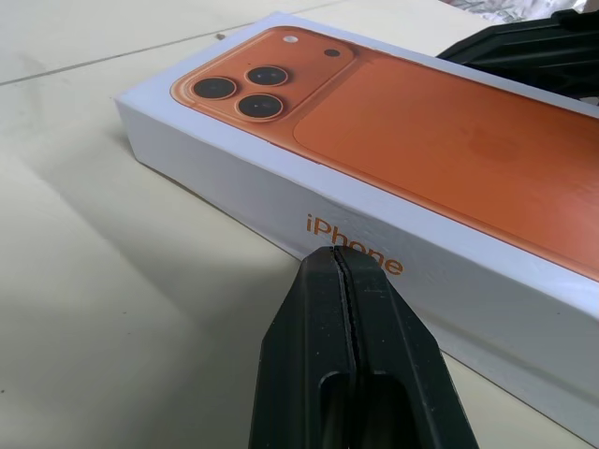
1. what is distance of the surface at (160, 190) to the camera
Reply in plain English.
The surface at (160, 190) sits 5.1 inches from the camera.
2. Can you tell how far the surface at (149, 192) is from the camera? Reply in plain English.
From the viewpoint of this photo, the surface at (149, 192) is 5.1 inches away.
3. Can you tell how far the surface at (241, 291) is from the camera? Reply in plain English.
Measured from the camera, the surface at (241, 291) is 4.3 inches away.
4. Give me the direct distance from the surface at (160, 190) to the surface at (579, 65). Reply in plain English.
The Euclidean distance from the surface at (160, 190) to the surface at (579, 65) measures 6.1 inches.
